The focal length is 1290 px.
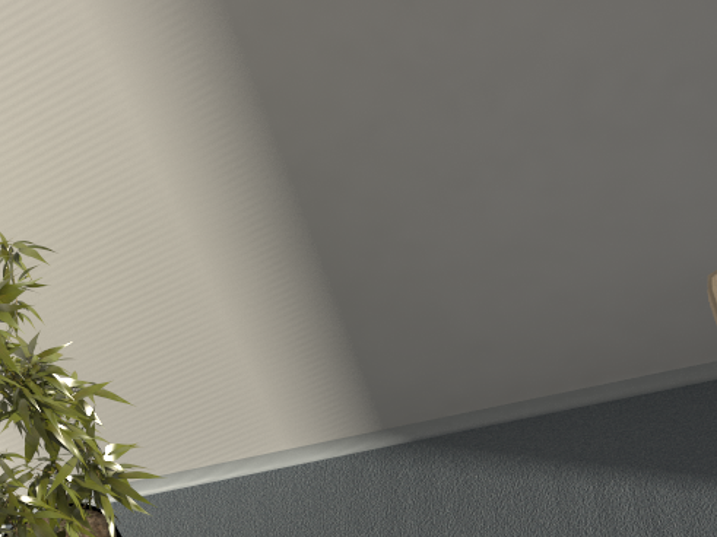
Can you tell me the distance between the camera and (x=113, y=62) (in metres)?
2.51

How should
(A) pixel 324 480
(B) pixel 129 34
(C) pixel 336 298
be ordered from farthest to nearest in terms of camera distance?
1. (A) pixel 324 480
2. (C) pixel 336 298
3. (B) pixel 129 34

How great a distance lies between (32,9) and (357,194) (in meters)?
0.74

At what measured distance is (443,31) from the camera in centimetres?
249

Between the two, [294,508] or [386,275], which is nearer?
[386,275]

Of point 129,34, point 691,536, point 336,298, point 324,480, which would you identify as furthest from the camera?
point 324,480

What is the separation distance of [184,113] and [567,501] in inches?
47.0

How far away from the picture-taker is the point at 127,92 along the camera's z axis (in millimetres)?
2555

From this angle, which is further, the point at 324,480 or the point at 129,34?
the point at 324,480

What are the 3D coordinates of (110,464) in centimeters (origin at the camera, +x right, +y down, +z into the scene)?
(-50, 39, 256)

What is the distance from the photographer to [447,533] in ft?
9.50

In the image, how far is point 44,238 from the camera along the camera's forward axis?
2.77 meters

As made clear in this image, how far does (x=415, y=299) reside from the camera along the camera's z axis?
2.90 meters

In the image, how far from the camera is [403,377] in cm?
305

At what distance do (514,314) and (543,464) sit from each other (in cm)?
36

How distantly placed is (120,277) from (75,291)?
0.11 meters

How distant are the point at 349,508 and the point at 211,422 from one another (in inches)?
15.8

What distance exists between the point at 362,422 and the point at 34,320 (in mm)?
823

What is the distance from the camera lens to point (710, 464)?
2.85 metres

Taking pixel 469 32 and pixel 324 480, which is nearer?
pixel 469 32

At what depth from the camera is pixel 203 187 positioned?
8.85 feet

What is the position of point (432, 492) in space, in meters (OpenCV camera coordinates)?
(0.17, 0.52, 3.00)

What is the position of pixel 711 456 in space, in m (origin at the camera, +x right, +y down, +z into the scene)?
(0.78, 0.42, 2.87)
